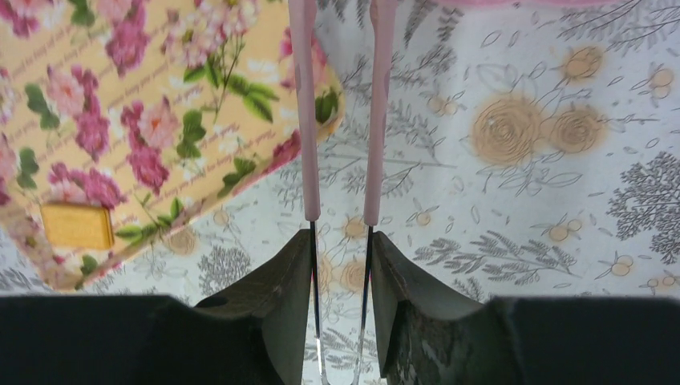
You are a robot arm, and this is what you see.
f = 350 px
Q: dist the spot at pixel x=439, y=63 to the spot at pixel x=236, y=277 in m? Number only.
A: 0.217
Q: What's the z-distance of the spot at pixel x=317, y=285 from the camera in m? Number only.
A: 0.267
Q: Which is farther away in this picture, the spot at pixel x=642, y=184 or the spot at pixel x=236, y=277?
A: spot at pixel x=236, y=277
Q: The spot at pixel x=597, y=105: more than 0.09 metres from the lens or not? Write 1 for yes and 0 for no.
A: 1
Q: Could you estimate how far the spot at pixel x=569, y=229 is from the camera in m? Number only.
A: 0.228
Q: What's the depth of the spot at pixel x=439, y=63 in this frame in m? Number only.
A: 0.217
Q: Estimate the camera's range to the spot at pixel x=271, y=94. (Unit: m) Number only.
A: 0.234
